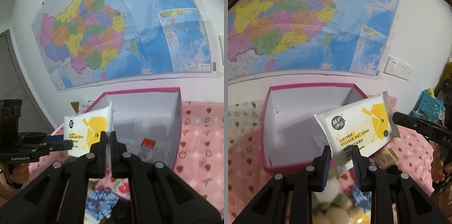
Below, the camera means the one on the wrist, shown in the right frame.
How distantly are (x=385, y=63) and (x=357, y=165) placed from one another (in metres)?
0.465

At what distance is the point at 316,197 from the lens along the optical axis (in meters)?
0.139

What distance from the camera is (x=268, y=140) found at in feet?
0.595

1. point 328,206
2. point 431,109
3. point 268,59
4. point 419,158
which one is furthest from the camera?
point 431,109

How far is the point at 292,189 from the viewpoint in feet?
0.184

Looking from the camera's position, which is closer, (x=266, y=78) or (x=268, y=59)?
(x=268, y=59)

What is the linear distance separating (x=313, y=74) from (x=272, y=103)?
0.540 ft

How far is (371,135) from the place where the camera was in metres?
0.138

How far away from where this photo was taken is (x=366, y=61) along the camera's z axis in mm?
378

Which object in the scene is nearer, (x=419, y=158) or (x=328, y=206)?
(x=328, y=206)

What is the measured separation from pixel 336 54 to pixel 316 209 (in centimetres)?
42.2

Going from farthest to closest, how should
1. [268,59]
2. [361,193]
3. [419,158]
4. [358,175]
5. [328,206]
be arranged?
[419,158]
[268,59]
[361,193]
[328,206]
[358,175]

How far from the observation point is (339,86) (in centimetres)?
36.8

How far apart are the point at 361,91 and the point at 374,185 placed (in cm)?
32.2

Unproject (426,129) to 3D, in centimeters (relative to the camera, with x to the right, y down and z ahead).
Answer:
(11.9, 2.1, 10.8)

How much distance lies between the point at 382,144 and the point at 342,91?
0.922 ft

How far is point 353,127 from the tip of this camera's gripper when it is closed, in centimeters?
3.1

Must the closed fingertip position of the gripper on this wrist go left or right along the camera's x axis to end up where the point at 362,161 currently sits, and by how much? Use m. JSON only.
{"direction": "right", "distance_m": 0.018}

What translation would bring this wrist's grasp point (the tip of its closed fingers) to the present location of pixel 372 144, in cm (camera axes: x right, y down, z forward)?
(4.3, -0.2, 0.9)

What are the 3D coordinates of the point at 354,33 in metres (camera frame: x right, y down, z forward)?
(0.046, -0.265, 0.285)

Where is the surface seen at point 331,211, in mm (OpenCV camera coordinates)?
(-18, 187, 135)

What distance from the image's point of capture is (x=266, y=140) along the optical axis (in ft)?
0.553

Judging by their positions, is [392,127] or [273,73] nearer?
[392,127]

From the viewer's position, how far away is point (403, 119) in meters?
0.140

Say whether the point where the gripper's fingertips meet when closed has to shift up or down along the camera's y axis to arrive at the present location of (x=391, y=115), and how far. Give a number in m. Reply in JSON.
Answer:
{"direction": "up", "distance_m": 0.041}

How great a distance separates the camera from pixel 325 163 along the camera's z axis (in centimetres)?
8.5

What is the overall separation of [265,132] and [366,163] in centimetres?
19.6
